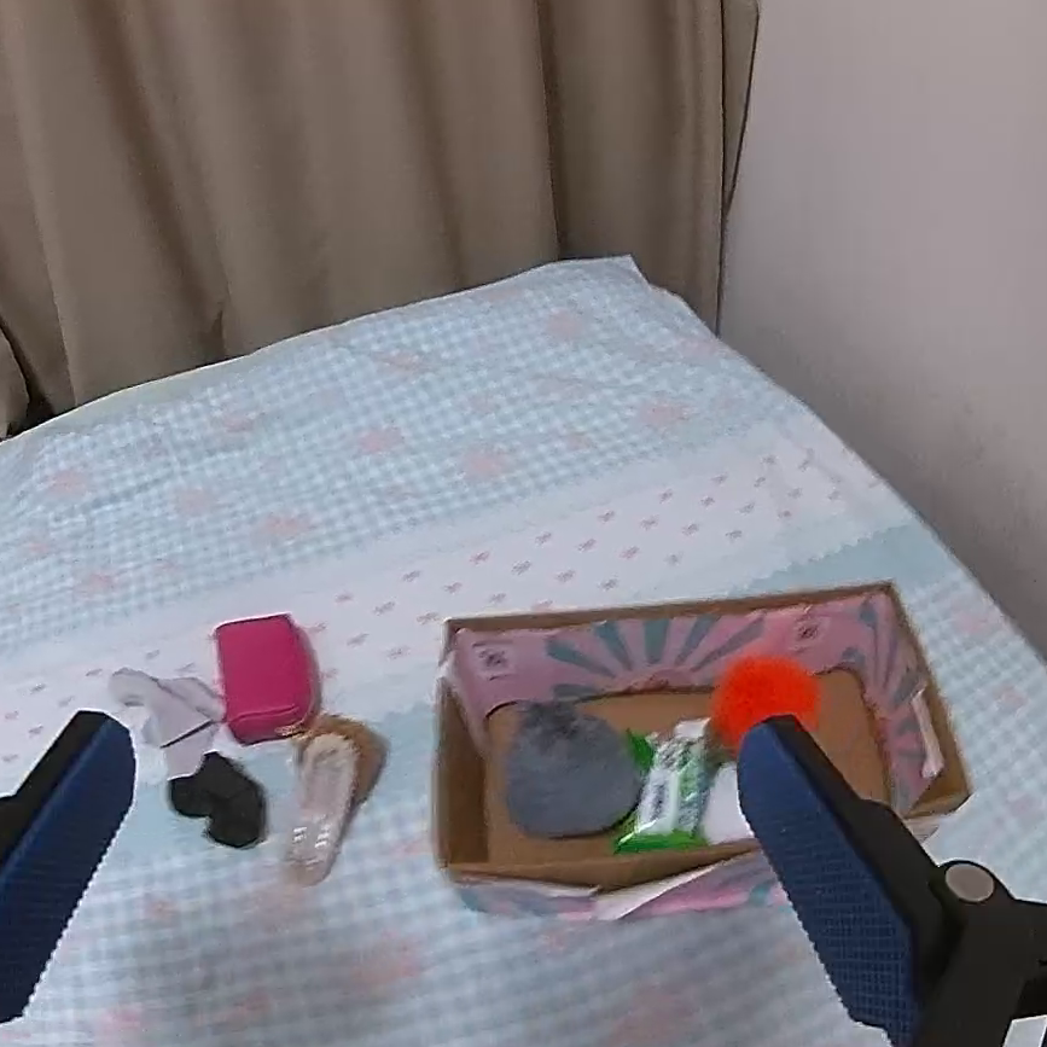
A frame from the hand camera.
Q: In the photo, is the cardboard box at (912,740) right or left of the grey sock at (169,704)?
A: Right.
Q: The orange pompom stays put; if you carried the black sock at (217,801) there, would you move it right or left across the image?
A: Right.
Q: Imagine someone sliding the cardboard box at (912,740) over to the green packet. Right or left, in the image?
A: Left.
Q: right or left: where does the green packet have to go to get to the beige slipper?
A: Left.
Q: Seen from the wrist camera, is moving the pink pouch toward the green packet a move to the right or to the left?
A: Right.
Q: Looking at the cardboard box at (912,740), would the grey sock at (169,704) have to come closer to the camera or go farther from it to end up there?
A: Closer.
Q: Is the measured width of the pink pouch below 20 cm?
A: Yes.
